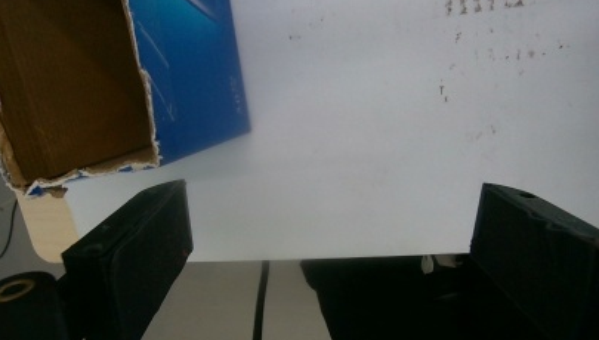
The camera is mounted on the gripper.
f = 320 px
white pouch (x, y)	not in frame
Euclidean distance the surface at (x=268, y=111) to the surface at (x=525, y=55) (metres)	0.231
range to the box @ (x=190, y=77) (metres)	0.198
